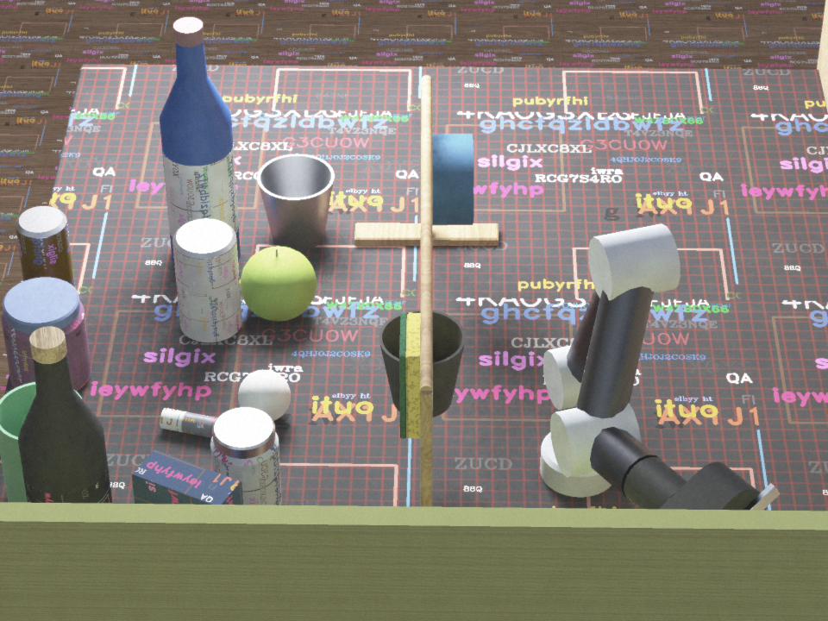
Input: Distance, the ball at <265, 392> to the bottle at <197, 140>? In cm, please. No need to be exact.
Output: 29 cm.
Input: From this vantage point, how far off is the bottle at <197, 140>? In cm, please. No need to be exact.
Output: 238 cm.
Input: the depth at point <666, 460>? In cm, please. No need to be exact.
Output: 227 cm.
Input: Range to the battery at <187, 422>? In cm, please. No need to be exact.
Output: 229 cm.
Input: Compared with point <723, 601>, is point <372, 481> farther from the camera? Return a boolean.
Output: True
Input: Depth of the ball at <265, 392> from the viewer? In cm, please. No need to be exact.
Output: 228 cm.
